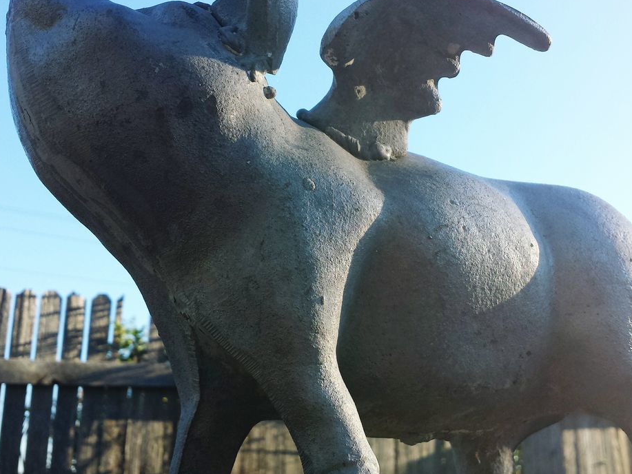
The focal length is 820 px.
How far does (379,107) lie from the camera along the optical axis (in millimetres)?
2120

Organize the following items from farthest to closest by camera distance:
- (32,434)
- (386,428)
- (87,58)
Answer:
(32,434) > (386,428) > (87,58)

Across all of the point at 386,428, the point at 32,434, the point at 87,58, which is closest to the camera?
the point at 87,58

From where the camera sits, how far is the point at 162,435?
4.62m

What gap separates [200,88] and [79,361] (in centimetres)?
317

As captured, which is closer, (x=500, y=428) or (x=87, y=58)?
(x=87, y=58)

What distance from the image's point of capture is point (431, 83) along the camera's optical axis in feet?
7.01

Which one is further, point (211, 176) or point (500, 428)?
point (500, 428)

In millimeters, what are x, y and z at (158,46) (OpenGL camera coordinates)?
(-340, 412, -1778)

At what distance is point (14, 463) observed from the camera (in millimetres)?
4385

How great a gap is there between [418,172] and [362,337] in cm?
46

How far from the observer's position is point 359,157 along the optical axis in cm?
204

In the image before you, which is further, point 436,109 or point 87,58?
point 436,109

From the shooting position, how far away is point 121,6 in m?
1.84

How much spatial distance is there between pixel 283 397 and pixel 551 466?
4.01 metres

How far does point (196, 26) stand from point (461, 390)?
3.51 ft

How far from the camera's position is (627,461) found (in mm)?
5432

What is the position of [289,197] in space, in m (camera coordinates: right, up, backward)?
(-0.06, 0.09, -1.78)

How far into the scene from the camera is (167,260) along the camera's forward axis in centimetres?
182

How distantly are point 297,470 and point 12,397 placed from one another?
1641mm

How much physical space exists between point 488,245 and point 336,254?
0.43m

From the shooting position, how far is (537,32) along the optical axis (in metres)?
1.99

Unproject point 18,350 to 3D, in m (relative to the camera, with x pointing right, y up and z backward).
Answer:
(-1.62, -0.62, -4.55)
